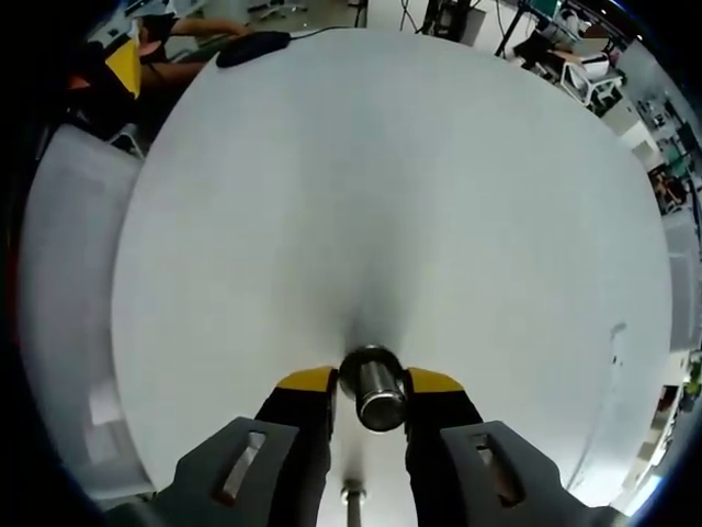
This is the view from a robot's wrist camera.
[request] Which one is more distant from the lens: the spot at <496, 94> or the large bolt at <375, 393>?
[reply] the spot at <496, 94>
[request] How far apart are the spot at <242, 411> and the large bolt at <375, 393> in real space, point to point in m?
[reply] ~0.117 m
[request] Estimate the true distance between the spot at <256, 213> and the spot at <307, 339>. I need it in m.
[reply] ~0.094 m
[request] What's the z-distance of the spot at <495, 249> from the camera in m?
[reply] ~0.151 m
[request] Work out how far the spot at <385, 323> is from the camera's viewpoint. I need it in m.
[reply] ~0.140 m
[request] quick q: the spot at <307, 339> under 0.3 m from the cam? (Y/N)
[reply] Y
